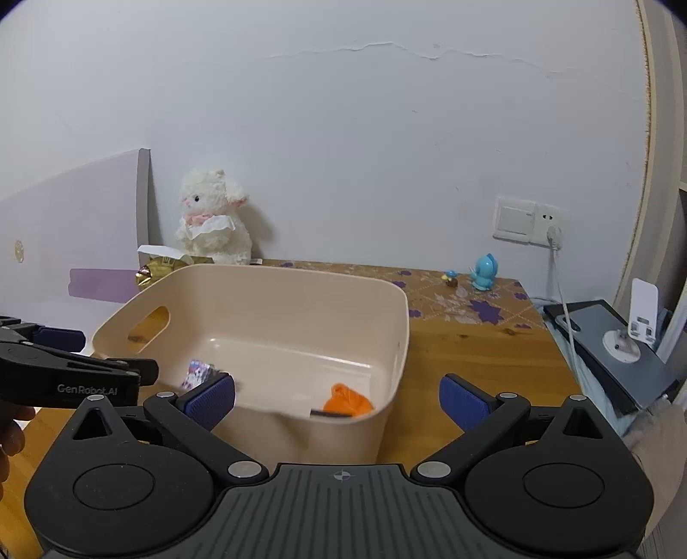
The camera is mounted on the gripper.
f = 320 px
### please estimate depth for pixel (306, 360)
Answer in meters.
0.407 m

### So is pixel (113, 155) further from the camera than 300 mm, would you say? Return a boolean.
True

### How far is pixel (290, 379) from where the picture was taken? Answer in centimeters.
37.8 cm

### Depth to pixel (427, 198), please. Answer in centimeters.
59.4 cm

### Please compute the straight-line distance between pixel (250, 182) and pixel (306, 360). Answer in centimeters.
42.5 cm

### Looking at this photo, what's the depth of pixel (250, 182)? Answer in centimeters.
63.0 cm

